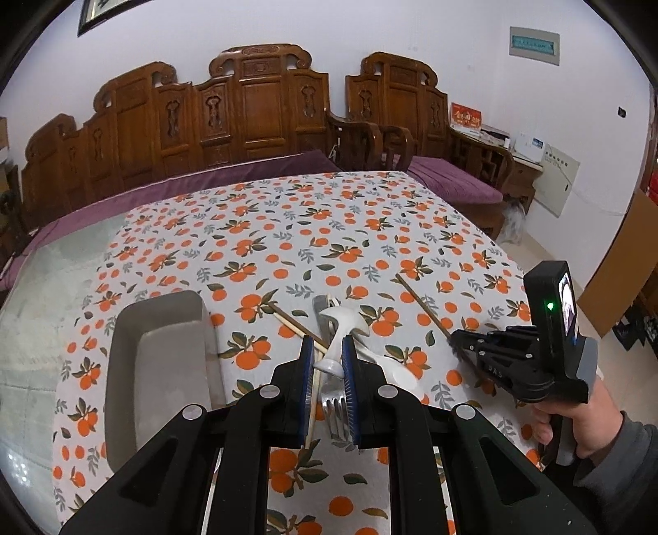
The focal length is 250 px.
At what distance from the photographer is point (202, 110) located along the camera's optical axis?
0.932 m

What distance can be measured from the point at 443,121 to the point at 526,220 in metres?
0.924

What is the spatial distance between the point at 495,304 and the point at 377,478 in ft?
1.027

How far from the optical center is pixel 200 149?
40.30 inches

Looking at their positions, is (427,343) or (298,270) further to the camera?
(298,270)

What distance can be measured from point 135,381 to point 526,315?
1.885 ft

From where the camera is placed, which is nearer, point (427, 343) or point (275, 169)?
point (427, 343)

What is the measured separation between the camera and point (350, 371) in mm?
92

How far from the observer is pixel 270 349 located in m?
0.278

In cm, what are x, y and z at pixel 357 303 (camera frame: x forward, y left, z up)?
(33.6, -3.9, -3.1)

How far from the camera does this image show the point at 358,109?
1.160 metres

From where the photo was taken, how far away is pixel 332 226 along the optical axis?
473mm

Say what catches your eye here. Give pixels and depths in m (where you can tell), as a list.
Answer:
- white spoon (339, 329)
- orange-print tablecloth (288, 247): 0.419 m
- carved wooden bench (247, 107): 1.000 m
- fork (334, 405): 0.221 m
- metal tray (158, 362): 0.243 m

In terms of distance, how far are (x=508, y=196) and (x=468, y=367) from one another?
5.102 ft

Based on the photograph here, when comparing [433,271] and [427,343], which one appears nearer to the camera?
[427,343]

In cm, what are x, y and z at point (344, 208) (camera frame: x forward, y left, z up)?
(52.7, -3.4, 15.2)

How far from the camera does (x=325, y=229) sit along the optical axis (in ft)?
1.521

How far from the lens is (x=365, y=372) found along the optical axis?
9.1 centimetres
